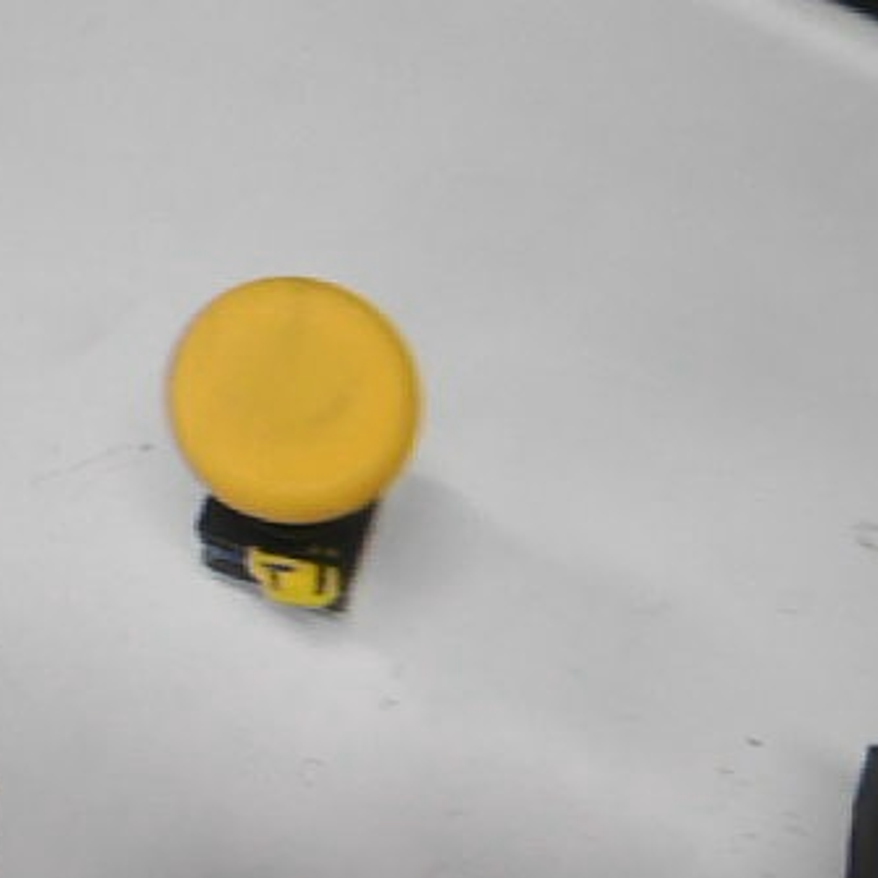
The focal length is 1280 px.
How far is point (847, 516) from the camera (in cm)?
26.5
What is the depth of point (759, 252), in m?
0.280
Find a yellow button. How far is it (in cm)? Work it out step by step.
Position in the image: (296, 390)
Opposite edges: (171, 401), (419, 401)
Span in pixels = 419 - 171 = 248 px
Real span ≈ 3.7 cm
Depth = focal length * real span / span in pixels = 1280 * 3.7 / 248 = 19.1 cm
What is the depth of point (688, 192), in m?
0.283
